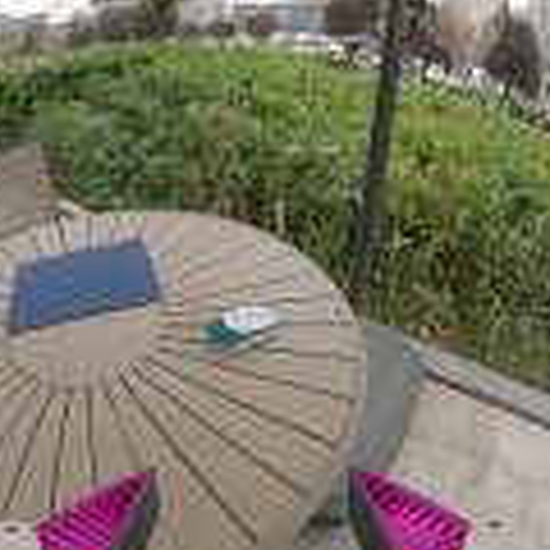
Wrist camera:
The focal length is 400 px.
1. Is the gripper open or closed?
The gripper is open.
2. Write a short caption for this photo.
A mouse and a blue mat rest on a round patio table beside a leafy hedge.
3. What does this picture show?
A gripper with magenta-lined fingers faces a round slatted outdoor table holding a dark blue mat and a white and teal computer mouse, with a green hedge behind it.
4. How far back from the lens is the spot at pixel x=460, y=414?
136.7 centimetres.
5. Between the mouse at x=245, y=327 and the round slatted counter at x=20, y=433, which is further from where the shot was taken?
The mouse.
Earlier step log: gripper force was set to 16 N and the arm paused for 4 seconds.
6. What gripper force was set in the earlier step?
The gripper force was set to 16 N.
